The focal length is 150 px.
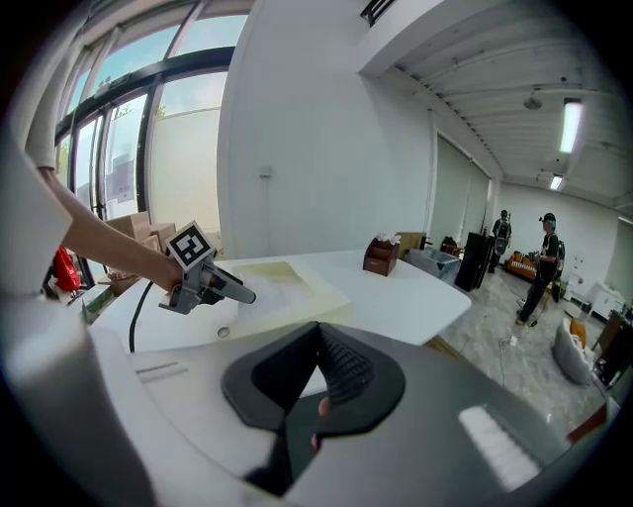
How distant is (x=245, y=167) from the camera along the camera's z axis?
967 mm

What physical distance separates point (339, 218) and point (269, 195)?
2.096ft

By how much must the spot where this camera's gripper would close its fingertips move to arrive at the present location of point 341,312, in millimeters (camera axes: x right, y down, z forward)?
(60, 93, 230)

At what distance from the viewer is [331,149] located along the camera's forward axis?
1113 millimetres

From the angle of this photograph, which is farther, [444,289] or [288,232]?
[288,232]

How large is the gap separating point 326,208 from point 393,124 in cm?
119.1

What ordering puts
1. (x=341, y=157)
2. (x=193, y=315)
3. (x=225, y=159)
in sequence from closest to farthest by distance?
1. (x=193, y=315)
2. (x=225, y=159)
3. (x=341, y=157)

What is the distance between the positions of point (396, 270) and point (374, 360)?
58.0 centimetres

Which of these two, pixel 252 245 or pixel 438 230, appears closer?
pixel 252 245

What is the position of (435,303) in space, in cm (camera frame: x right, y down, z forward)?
(33.5, 15.2, 35.4)

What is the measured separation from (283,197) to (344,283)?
92.0cm

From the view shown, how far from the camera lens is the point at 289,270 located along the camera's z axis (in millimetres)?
468

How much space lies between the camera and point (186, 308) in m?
0.211

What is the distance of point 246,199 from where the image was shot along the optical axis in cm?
104.5

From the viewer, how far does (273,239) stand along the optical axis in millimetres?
1207

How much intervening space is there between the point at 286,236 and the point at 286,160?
1.990ft

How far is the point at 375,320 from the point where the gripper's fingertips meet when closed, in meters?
0.270

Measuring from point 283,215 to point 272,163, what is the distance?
0.413 meters

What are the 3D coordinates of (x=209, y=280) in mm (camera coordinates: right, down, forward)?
(-192, 52, 222)

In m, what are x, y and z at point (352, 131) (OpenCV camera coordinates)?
(0.295, -1.070, 1.108)

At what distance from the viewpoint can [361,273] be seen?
0.540 m

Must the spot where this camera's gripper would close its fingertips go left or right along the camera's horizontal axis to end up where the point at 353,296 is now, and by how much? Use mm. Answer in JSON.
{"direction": "right", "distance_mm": 103}

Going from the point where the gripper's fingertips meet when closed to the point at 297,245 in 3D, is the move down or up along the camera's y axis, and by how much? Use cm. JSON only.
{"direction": "up", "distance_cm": 10.3}

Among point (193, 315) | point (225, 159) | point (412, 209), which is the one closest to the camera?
point (193, 315)

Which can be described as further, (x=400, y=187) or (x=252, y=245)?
(x=400, y=187)

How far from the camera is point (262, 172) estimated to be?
1021 mm

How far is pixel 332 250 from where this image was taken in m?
1.415
